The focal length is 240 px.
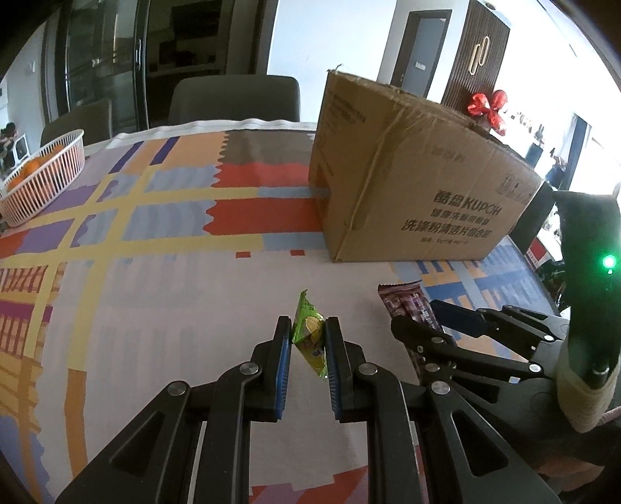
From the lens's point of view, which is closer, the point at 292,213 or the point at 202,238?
the point at 202,238

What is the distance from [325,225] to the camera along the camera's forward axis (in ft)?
0.765

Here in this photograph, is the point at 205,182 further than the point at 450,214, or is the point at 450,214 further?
the point at 205,182

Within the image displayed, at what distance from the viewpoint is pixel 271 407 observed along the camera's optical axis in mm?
61

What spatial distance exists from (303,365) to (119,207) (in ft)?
0.930

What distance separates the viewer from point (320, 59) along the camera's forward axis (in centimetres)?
89.2

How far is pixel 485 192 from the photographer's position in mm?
164

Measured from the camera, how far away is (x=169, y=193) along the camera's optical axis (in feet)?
0.837

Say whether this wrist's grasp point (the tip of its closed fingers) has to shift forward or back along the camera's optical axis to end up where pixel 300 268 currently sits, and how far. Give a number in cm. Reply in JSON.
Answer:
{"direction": "forward", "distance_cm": 7.9}

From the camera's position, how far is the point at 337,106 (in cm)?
17.8

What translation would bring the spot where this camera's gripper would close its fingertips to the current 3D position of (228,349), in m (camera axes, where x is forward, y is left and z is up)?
(0.022, 0.055, -0.025)

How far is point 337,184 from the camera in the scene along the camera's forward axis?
0.197m

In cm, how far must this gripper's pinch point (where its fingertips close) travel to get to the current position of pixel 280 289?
6.7

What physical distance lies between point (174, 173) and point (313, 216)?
214 mm

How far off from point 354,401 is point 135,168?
42.2cm

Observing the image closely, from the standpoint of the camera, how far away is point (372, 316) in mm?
188

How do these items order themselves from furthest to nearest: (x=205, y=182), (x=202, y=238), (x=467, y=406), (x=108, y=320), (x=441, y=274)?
(x=205, y=182) > (x=441, y=274) > (x=202, y=238) > (x=108, y=320) > (x=467, y=406)

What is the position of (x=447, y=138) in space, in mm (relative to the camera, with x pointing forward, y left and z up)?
(123, -93, 84)

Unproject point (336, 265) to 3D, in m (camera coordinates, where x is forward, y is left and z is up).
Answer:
(0.218, -0.027, -0.002)

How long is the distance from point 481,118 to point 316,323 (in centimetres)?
289.3

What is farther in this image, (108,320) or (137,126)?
(137,126)

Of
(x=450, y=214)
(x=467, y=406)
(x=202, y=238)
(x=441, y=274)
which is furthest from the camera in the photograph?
(x=441, y=274)

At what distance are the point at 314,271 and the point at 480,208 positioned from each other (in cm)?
17.3

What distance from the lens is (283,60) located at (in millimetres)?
869

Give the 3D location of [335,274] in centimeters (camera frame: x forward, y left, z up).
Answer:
(21.1, -2.5, -0.9)

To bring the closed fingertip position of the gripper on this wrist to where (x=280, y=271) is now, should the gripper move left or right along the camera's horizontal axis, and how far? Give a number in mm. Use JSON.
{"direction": "left", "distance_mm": 23}

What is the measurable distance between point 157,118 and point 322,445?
1.933 metres
